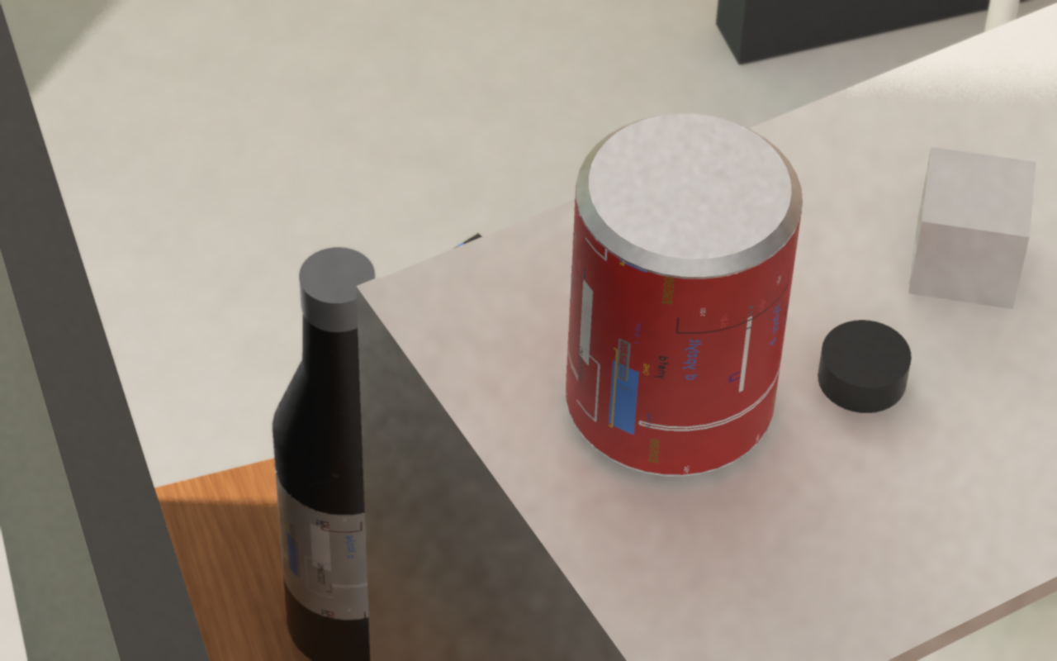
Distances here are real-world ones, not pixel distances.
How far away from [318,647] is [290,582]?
1.47 inches

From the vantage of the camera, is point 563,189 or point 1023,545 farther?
point 563,189

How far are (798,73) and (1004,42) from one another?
5.749 feet

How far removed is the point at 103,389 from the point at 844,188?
0.41 metres

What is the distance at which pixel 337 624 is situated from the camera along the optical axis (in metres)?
1.21

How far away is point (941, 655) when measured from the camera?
123.5 centimetres

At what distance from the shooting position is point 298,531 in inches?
46.00

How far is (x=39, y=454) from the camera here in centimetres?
79.3

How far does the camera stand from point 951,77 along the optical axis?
1088mm

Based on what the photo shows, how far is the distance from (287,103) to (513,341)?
1.84 meters

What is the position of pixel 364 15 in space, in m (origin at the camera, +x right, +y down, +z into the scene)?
(-0.172, -0.331, 2.889)

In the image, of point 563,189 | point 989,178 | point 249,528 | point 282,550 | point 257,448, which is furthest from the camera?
point 563,189

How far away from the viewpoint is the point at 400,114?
9.162ft

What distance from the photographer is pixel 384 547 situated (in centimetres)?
110.3

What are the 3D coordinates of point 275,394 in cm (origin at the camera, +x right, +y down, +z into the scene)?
(-23.4, 5.9, 254.5)

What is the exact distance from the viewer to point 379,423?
104.6cm

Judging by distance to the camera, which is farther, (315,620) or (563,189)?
(563,189)

